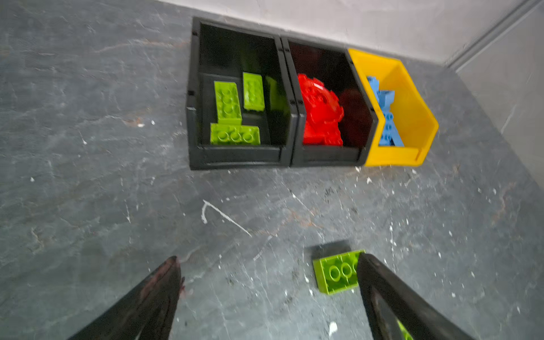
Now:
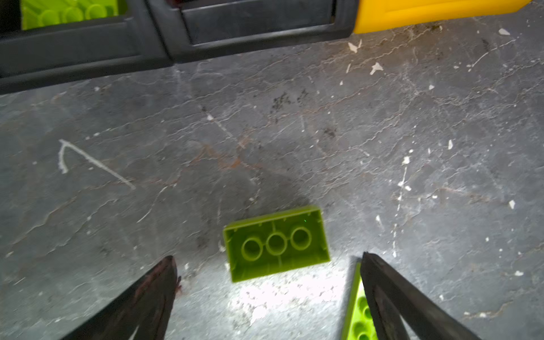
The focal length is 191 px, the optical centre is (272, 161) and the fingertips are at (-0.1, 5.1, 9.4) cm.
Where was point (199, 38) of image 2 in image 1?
[306, 159]
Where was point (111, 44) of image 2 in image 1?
[267, 156]
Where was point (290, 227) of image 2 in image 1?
[352, 260]
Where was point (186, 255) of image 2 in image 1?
[285, 284]
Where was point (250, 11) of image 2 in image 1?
[329, 152]
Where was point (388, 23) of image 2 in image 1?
[376, 164]
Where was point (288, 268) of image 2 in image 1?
[353, 286]
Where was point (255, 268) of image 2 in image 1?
[337, 286]
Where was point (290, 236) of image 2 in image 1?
[352, 266]
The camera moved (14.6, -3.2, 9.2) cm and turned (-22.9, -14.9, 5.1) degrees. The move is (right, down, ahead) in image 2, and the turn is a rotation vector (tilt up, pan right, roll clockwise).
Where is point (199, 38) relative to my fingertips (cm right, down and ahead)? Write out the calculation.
Match in image 1: (306, 159)
Lens distortion: small
With the camera's turn undone = (306, 159) rotated by (22.9, 14.9, -5.1) degrees = (364, 67)
Disparity in x = 364 − 199 = 165 px
Pixels from centre = 364 − 272 = 92 px
Depth = (focal length × move right − pixels from centre × move ahead) ÷ disparity = (191 × 14.6 − 92 × 9.2) ÷ 165 = (2788.6 − 846.4) ÷ 165 = 1942.2 ÷ 165 = 11.8 cm
Right of the camera ≈ -4.5 cm
Down from the camera ≈ -7.1 cm
Offset = (right, down, depth) − fingertips = (-4.5, -7.1, 11.8) − (-0.1, 5.1, 9.4) = (-4.4, -12.2, 2.4) cm
Between the fingers? no
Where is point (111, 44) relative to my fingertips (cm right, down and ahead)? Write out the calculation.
Match in image 1: (267, 156)
Lens distortion: small
With the camera's turn undone = (267, 156) rotated by (22.9, 14.9, -5.1) degrees = (316, 71)
Disparity in x = 316 − 111 = 205 px
Pixels from centre = 316 − 272 = 44 px
Depth = (focal length × move right − pixels from centre × move ahead) ÷ disparity = (191 × 14.6 − 44 × 9.2) ÷ 205 = (2788.6 − 404.8) ÷ 205 = 2383.8 ÷ 205 = 11.6 cm
Right of the camera ≈ -9.8 cm
Down from the camera ≈ -6.6 cm
Offset = (right, down, depth) − fingertips = (-9.8, -6.6, 11.6) − (-0.1, 5.1, 9.4) = (-9.7, -11.7, 2.2) cm
Between the fingers? no
